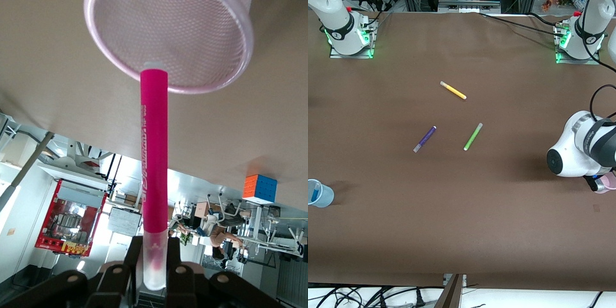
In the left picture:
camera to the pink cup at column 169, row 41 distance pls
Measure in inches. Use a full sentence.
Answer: The depth of the pink cup at column 169, row 41 is 6.9 inches.
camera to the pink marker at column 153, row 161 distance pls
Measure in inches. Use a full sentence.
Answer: The depth of the pink marker at column 153, row 161 is 5.2 inches.
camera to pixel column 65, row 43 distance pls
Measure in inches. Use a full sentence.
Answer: The depth of pixel column 65, row 43 is 12.4 inches.
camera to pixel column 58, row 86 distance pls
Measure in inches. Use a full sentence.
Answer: The depth of pixel column 58, row 86 is 17.2 inches.
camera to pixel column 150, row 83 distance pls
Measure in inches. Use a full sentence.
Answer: The depth of pixel column 150, row 83 is 5.1 inches.
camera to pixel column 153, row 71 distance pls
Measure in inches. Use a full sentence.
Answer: The depth of pixel column 153, row 71 is 5.1 inches.
